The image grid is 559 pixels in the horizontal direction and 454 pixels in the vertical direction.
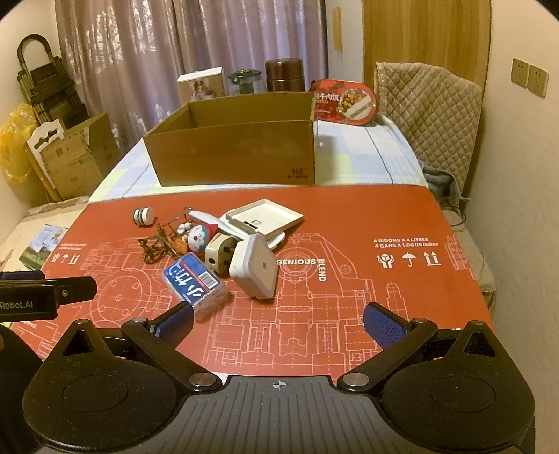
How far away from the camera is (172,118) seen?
1.729 feet

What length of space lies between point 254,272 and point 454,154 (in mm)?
880

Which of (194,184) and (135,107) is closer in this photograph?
(194,184)

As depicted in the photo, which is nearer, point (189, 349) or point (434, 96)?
point (189, 349)

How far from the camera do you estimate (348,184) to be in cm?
47.8

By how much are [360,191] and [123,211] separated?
48.3 cm

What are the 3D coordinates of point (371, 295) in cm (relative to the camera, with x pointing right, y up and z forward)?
(11.6, -6.7, 30.6)

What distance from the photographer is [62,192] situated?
1.121 m

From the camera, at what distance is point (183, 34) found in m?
1.097

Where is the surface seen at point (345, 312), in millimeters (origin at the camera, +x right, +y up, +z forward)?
(79, -84, 295)

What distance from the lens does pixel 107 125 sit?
1.101 m

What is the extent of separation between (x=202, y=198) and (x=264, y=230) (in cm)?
18.2

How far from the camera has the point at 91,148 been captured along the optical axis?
0.997 meters

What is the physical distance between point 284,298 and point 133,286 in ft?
0.744

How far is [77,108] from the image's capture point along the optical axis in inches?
54.14

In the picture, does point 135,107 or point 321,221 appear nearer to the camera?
point 321,221

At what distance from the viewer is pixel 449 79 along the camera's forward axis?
59.3 cm
